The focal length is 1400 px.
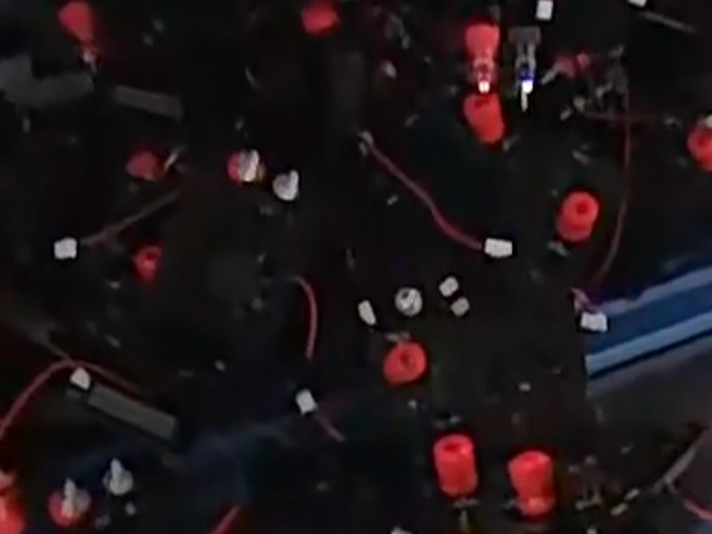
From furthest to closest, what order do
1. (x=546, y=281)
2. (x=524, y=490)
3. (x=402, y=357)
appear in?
(x=546, y=281) > (x=402, y=357) > (x=524, y=490)

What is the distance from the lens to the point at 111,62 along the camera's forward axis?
64.3cm

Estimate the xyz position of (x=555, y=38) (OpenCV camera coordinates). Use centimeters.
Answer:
(9.0, -10.3, 63.2)

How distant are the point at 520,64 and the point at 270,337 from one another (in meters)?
0.164

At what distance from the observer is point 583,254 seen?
63.6 centimetres

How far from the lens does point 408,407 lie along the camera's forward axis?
57.2cm

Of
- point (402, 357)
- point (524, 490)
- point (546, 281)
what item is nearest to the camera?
point (524, 490)

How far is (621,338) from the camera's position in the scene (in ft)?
2.067

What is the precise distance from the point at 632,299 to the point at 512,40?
0.137m

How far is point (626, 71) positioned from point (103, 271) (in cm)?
25.6

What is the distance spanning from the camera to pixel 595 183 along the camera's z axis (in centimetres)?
63.5

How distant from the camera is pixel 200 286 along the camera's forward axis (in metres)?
0.573

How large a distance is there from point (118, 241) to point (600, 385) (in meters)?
0.223

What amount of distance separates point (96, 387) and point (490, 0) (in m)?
0.265

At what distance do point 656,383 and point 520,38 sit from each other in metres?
0.171

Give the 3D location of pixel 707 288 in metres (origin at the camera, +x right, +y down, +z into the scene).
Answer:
(0.168, 0.010, 0.659)

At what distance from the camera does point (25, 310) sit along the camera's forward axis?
57.8 centimetres

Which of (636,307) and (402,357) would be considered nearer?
(402,357)

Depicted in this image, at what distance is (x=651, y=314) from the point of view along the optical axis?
0.642m

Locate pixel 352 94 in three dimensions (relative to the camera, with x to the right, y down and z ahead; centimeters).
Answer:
(-0.1, -7.8, 64.3)

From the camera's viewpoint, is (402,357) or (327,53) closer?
(402,357)

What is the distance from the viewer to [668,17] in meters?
0.646

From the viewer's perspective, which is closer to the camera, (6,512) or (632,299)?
(6,512)
